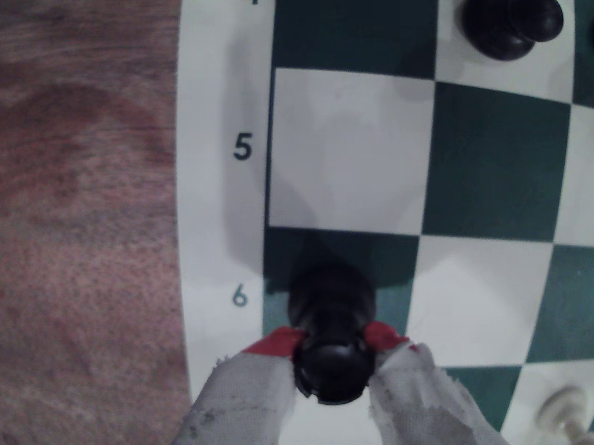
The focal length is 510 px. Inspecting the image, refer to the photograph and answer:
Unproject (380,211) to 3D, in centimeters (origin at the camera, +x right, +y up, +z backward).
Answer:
(1.9, 0.3, -11.7)

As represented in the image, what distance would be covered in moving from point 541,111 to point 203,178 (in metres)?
0.082

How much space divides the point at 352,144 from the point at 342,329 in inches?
1.62

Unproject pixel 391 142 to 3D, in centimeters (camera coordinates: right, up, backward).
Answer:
(2.1, 1.8, -11.2)

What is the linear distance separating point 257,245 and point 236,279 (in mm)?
11

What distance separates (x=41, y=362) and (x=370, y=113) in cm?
12.3

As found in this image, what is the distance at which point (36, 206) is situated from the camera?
122mm

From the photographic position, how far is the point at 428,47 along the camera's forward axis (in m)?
0.105

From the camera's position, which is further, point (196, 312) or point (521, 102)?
point (196, 312)

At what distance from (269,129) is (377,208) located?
0.101 feet

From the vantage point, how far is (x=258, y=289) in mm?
124

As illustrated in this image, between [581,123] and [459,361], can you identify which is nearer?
[581,123]

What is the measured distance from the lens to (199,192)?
118 mm

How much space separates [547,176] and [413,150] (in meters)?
0.036

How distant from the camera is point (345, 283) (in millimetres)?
115

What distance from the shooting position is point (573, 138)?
4.26 inches

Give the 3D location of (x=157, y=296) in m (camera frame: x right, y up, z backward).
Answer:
(-0.036, -0.019, -0.127)

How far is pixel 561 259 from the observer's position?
11.8 cm

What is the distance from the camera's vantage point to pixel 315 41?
106mm

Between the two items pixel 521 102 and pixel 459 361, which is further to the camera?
pixel 459 361

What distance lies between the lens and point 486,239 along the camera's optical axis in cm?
11.7
